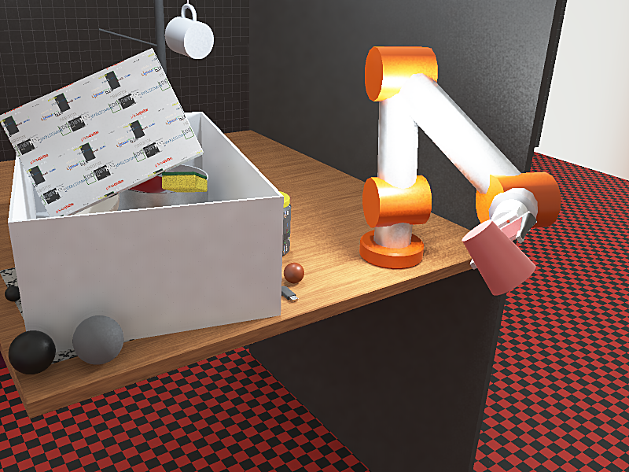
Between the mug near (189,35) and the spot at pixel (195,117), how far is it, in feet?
0.7 ft.
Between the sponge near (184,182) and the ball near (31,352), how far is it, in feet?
1.4 ft.
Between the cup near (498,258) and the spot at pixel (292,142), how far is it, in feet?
4.0 ft.
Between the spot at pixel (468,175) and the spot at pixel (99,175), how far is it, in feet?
2.2 ft.
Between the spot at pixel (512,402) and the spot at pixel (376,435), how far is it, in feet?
2.3 ft.
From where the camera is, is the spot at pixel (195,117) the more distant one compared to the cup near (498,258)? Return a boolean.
True
